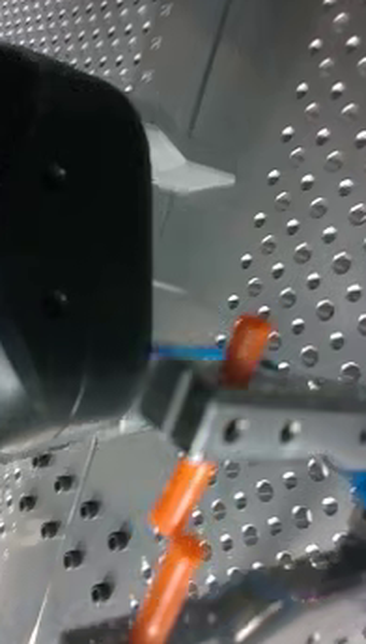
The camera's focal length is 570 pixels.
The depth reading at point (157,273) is 31.0 cm.
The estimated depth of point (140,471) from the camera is 29.6 cm.
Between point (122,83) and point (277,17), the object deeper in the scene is point (122,83).
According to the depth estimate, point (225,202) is 28.0 cm from the camera.
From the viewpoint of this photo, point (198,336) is 28.0 cm away.
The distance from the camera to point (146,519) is 28.8 cm.
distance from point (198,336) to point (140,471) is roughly 7.8 cm
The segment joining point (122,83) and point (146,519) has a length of 26.3 cm.
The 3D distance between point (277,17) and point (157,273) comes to 13.9 cm.
